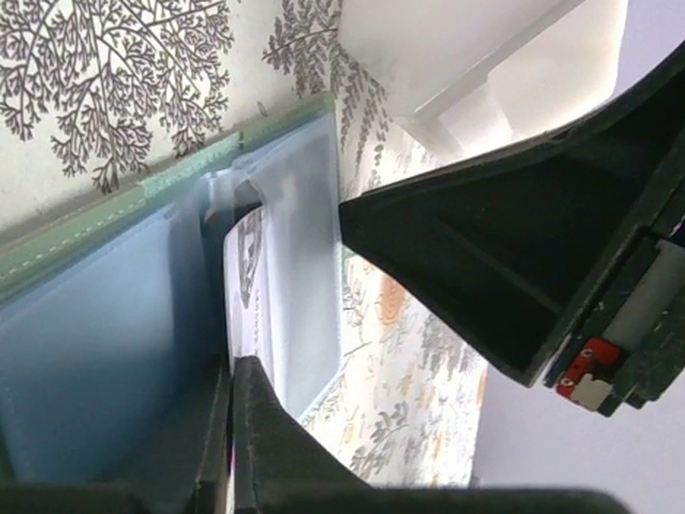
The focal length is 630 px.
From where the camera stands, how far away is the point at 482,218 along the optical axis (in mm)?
184

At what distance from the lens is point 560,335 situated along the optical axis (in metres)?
0.17

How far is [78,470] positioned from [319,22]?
14.8cm

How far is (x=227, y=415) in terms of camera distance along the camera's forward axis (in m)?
0.10

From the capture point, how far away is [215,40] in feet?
0.48

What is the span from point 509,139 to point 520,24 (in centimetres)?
10.4

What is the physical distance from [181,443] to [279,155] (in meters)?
0.10

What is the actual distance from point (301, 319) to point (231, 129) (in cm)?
6.3

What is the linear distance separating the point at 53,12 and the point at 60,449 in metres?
0.07

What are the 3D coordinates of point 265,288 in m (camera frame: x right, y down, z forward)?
(-0.021, 0.008, 0.163)

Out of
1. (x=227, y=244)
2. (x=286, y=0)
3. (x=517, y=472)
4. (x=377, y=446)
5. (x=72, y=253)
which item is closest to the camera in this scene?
(x=72, y=253)

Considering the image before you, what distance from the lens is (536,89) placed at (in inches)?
11.11

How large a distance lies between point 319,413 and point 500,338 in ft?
0.27

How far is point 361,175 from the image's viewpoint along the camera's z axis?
24.7cm

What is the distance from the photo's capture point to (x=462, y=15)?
0.619ft

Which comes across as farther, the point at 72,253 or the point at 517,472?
the point at 517,472

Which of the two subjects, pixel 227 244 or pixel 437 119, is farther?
pixel 437 119

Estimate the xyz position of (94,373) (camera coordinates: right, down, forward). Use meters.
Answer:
(-0.046, 0.021, 0.110)

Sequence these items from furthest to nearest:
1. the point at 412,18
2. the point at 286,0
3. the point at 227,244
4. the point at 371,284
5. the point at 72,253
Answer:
the point at 371,284 > the point at 412,18 > the point at 286,0 > the point at 227,244 > the point at 72,253

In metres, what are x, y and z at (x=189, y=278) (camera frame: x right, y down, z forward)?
(-0.034, 0.005, 0.136)

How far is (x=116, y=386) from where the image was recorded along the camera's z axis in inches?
4.55

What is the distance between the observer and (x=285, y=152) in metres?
0.17
